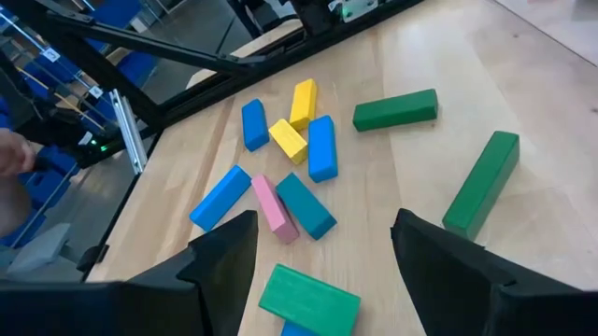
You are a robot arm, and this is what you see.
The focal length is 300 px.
Prompt: how far do the fingers have to go forward to get to the green block at (x=308, y=297)
(in millimeters) Reply in plain English.
Response: 54 millimeters.

Prompt: Check the wrist cam and decide if the hand goes up or down to aim at the green block at (x=308, y=297). Reply in plain English.
Response: Should be down.

